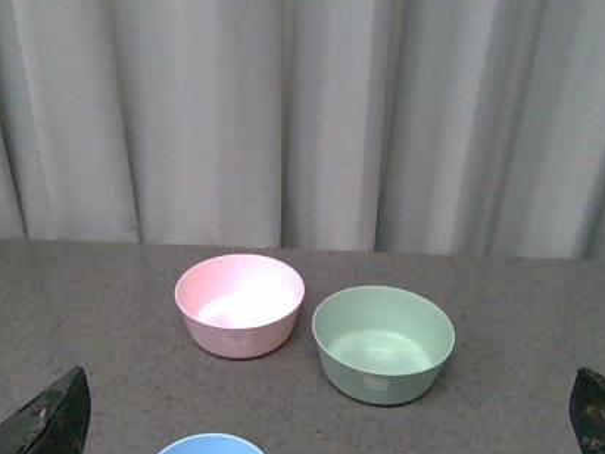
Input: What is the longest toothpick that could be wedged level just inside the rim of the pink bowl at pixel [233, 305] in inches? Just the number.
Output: 4.5
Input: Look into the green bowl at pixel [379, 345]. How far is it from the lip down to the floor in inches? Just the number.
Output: 1.8
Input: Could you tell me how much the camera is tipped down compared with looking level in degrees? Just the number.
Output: 28
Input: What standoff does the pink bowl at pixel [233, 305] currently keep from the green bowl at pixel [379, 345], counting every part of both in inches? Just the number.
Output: 0.6
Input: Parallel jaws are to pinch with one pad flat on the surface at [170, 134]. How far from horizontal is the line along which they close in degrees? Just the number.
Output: 3
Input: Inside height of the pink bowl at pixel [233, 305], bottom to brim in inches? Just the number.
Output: 1.7
